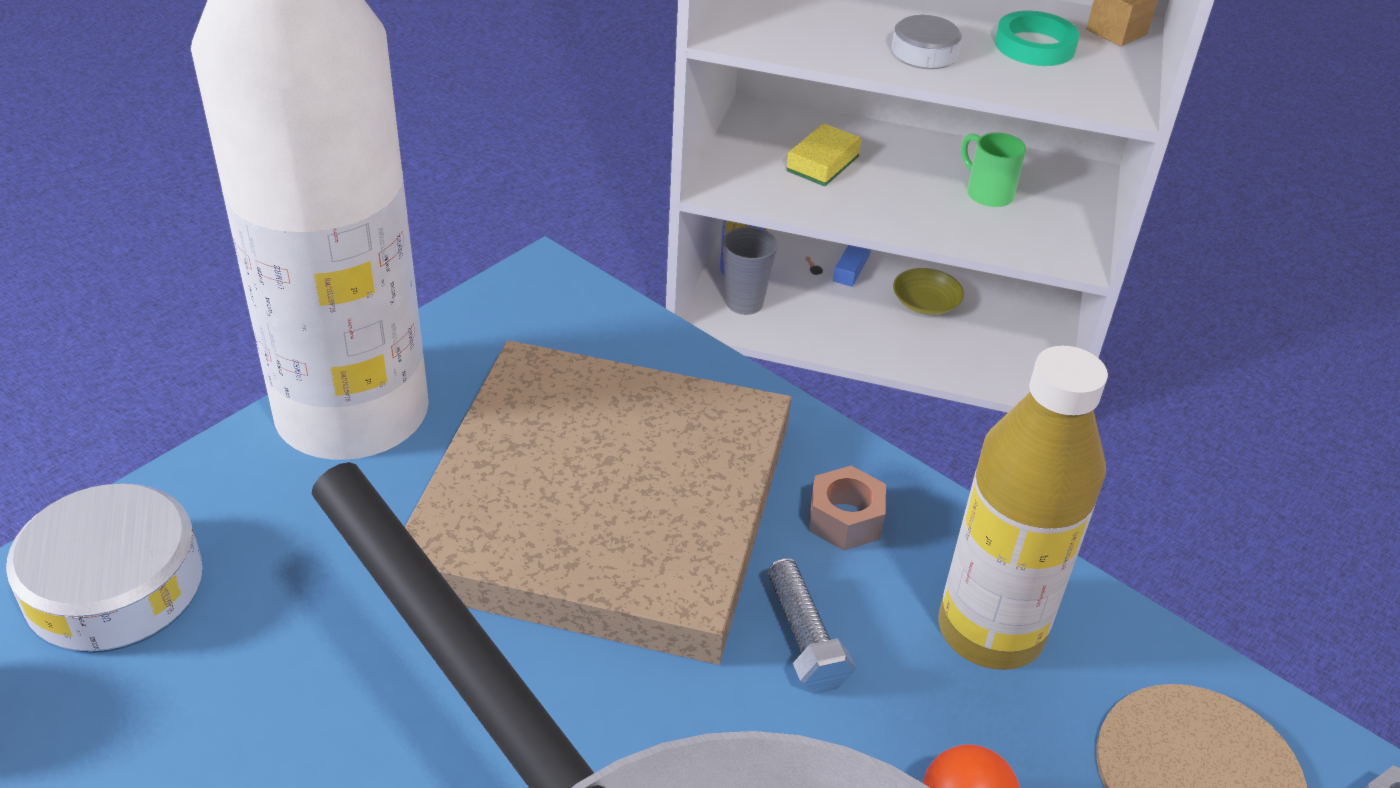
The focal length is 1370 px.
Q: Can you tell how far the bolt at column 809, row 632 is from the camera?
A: 66.3 cm
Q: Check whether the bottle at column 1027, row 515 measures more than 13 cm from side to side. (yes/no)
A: No
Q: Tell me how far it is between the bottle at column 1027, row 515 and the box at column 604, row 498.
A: 22.4 cm
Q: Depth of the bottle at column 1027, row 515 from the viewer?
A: 60.3 cm
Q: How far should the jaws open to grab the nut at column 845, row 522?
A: 3.9 cm
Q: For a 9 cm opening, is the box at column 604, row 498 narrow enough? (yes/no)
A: No
